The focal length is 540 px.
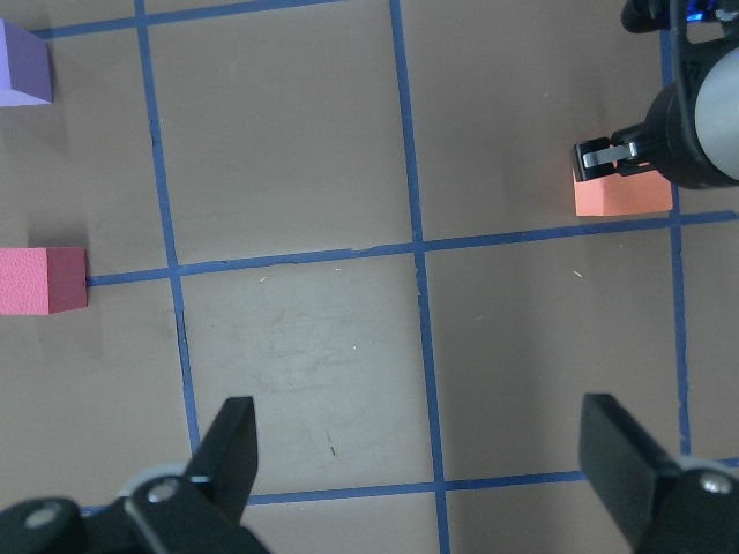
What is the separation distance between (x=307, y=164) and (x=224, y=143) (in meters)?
0.08

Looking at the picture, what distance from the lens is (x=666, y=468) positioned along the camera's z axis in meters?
0.11

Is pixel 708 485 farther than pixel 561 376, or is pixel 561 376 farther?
pixel 561 376

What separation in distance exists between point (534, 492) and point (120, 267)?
0.46m

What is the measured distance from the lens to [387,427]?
53.1cm

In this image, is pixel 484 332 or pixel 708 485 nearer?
pixel 708 485

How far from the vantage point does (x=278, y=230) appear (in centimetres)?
51.9

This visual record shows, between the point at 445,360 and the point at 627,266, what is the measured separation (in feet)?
0.63

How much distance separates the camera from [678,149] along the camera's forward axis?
30.3 cm

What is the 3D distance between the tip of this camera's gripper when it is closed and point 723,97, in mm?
219

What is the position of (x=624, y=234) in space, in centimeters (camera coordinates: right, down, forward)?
(22.9, -3.8, 50.5)

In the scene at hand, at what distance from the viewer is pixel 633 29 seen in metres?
0.34

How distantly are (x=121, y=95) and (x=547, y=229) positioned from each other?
0.42 metres

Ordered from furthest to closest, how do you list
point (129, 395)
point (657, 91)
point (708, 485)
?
point (129, 395)
point (657, 91)
point (708, 485)

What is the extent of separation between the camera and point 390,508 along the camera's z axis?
53.8cm

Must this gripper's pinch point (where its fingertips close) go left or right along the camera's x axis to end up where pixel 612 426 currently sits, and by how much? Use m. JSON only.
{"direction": "right", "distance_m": 0.042}

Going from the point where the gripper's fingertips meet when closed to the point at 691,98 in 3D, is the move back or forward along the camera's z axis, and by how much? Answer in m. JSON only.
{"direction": "forward", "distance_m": 0.119}

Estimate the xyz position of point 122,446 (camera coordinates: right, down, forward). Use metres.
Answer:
(-0.259, 0.173, 0.544)

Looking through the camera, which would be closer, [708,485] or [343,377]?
[708,485]

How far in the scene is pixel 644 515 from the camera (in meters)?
0.10

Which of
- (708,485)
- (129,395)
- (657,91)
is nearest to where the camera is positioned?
(708,485)

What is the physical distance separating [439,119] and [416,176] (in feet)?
0.18

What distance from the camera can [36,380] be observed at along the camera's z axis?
0.54 metres

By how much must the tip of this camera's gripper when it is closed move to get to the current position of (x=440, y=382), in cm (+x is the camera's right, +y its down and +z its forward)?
(4.8, 6.6, 36.5)

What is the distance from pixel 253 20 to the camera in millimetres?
503

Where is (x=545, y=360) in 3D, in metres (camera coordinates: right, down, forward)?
(0.160, 0.082, 0.519)

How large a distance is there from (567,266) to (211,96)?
0.37 meters
